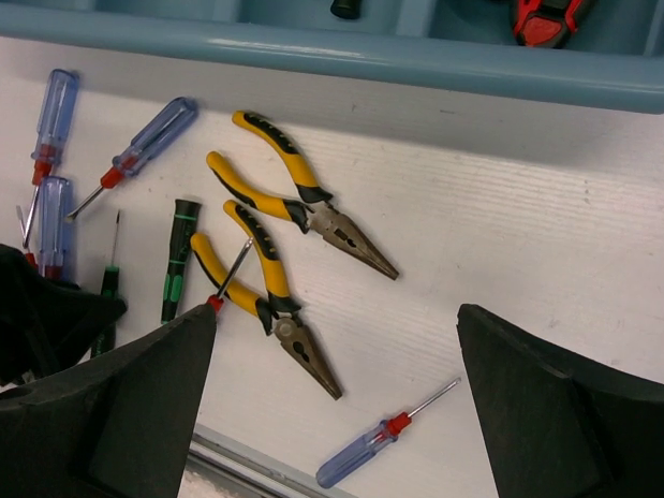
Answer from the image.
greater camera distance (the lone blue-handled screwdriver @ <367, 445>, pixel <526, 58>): lone blue-handled screwdriver @ <367, 445>
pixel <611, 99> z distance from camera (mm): 161
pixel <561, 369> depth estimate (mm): 84
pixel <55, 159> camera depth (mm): 379
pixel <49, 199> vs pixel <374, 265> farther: pixel <49, 199>
